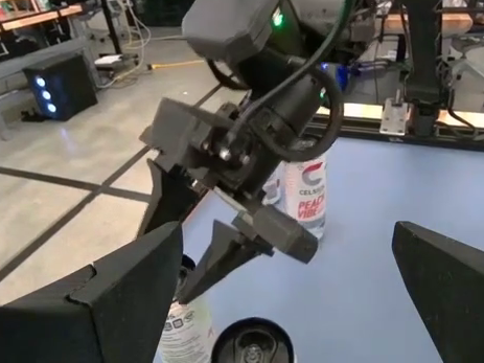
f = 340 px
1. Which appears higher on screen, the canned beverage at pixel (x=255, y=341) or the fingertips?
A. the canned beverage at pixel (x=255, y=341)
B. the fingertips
B
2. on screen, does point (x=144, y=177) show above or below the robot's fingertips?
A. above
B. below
A
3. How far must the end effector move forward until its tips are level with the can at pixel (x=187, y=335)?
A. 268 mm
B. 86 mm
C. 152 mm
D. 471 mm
C
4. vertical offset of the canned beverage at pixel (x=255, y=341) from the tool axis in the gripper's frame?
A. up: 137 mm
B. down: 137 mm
B
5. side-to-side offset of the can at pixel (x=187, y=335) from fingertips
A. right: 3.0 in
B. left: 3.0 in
B
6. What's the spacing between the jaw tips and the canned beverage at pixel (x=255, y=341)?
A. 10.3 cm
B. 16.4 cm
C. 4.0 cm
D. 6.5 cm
B
